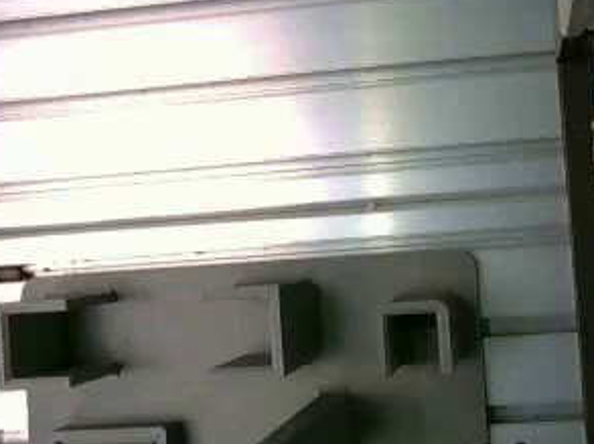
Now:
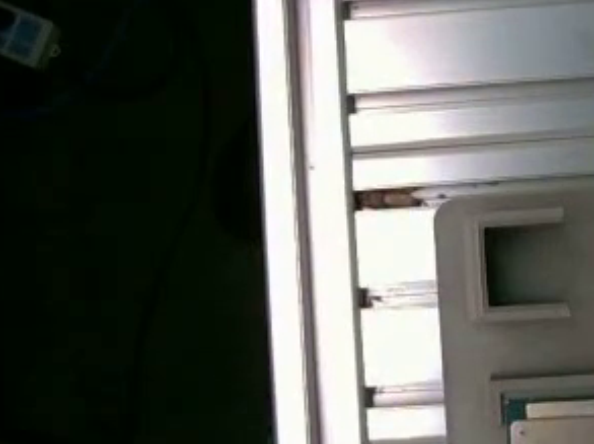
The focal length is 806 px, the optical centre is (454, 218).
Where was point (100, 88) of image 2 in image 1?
hidden
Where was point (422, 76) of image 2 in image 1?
[23, 171]
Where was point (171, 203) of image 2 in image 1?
hidden
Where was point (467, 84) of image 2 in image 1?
[61, 177]
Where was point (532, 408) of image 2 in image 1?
out of view
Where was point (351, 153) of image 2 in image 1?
out of view
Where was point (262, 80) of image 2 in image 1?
out of view
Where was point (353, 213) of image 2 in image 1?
out of view
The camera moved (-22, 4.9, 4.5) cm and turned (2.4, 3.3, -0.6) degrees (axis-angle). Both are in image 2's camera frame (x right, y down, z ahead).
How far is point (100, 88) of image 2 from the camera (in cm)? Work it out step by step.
Same point in image 1: hidden, so can't triangulate
Estimated depth ≈ 115.0 cm
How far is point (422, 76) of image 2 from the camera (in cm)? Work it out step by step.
Same point in image 1: (23, 171)
Lens distortion: small
Corrected for the turn = (23, 171) rotated by (-2.4, -3.3, 0.6) degrees = (-37, 199)
Shift in x = -37 - 422 = -459 px
Pixels from centre = -37 - 454 = -491 px
Depth = (focal length * move right - pixels from centre * move ahead) / shift = (806 * (-22) - (-491) * 4.5) / (-459) = (-17732 - (-2209.5)) / (-459) = -15522.5 / (-459) = 33.8 cm
